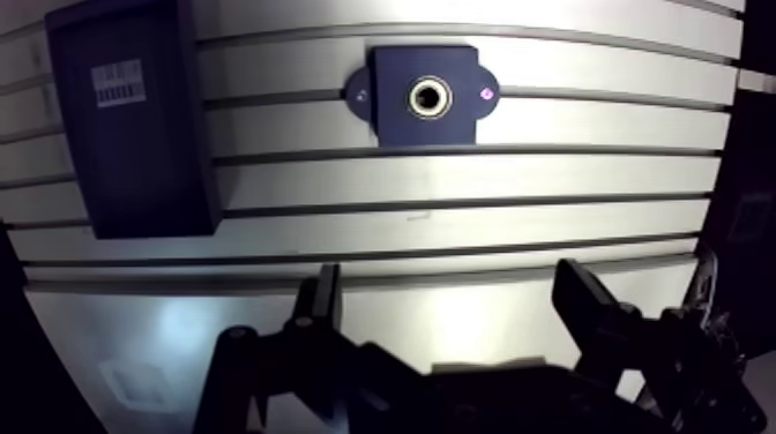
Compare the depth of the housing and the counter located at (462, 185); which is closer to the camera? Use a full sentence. Measured from the camera, the closer of the housing and the counter is the housing.
